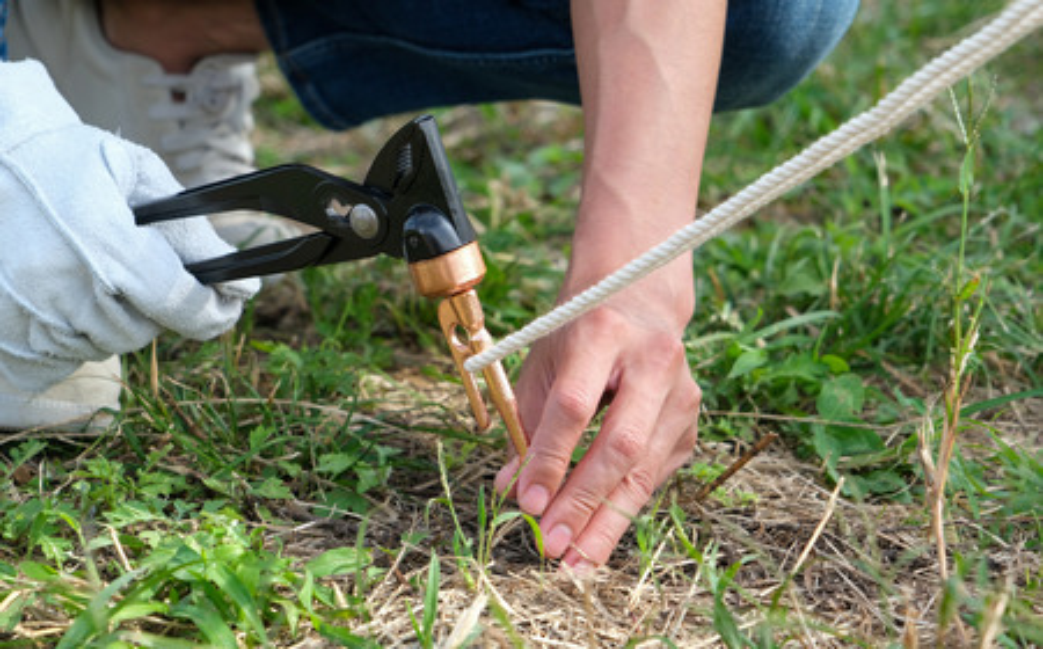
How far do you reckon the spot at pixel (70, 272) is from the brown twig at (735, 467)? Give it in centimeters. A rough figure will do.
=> 34 cm
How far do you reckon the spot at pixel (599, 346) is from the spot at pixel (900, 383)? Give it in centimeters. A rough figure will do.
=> 30 cm
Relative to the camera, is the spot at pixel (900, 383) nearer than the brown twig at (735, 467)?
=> No
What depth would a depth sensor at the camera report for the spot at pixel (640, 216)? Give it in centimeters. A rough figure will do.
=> 81 cm
